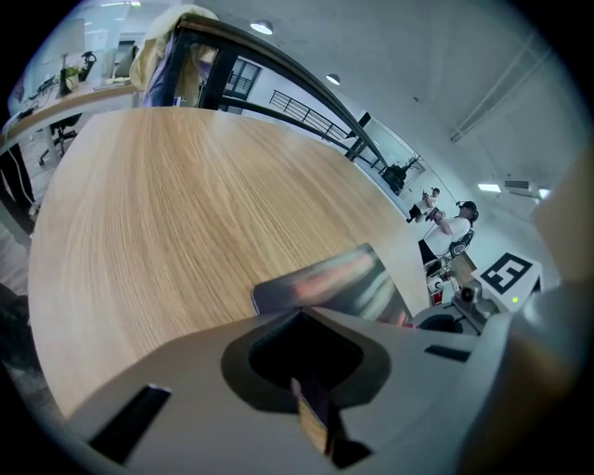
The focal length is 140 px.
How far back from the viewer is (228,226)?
120 mm

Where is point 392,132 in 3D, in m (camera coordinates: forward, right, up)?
(3.760, 3.481, 3.873)

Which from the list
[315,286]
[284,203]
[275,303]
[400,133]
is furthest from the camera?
[400,133]

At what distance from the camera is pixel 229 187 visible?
14.7 centimetres

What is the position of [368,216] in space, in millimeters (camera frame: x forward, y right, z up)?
(342, 188, 57)

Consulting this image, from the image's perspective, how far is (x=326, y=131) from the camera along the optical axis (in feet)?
15.597

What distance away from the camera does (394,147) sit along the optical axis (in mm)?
3957

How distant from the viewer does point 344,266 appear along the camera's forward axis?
173 millimetres

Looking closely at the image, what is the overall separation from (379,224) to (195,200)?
412mm

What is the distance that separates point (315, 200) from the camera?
0.233 meters

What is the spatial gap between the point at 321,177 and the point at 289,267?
0.272m

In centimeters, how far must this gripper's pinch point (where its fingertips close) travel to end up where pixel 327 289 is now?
3.6

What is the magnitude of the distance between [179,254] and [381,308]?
0.238 metres

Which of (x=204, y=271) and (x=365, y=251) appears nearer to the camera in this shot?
(x=204, y=271)

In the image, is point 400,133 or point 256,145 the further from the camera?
point 400,133

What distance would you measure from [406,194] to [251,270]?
5819 millimetres

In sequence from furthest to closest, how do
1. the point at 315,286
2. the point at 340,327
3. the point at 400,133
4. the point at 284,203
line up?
the point at 400,133 > the point at 284,203 > the point at 315,286 > the point at 340,327

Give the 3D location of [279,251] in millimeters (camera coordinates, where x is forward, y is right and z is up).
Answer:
(135, -16, -14)

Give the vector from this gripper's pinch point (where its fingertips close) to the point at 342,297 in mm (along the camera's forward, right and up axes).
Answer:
(32, 42, -12)

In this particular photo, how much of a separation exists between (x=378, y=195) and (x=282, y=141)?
0.542 metres

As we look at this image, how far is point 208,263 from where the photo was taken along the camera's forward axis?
3.66 inches

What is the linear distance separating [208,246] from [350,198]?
1.142 feet

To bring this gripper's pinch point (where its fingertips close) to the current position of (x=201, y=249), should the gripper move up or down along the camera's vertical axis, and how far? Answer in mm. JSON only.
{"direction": "up", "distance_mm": 45}

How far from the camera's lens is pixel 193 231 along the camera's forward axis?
9.9 cm

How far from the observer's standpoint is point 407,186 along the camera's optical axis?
4.010 metres

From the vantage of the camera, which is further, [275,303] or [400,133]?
[400,133]

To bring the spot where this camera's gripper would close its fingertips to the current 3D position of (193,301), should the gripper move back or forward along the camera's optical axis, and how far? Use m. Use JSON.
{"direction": "back", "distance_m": 0.036}
